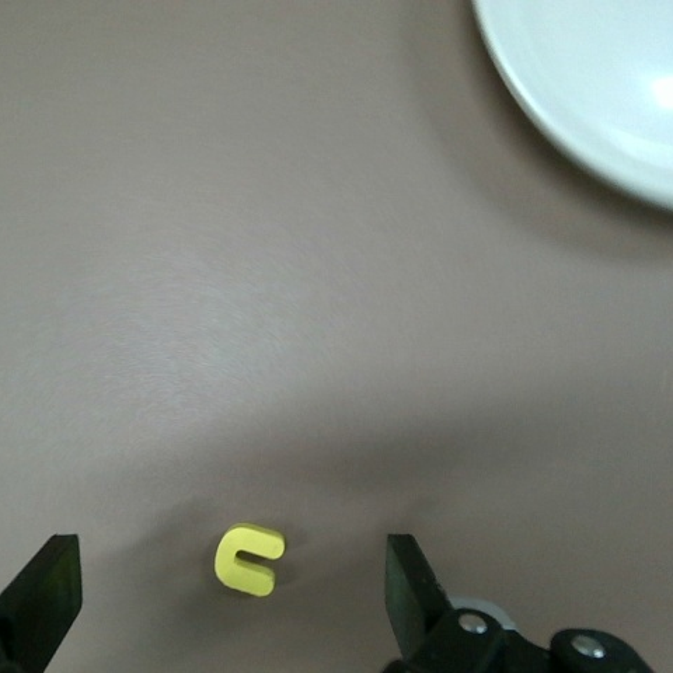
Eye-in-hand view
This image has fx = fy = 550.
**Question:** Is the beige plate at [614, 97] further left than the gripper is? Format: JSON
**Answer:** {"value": false}

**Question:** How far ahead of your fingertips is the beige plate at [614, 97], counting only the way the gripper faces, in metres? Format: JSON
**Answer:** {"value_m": 0.071}

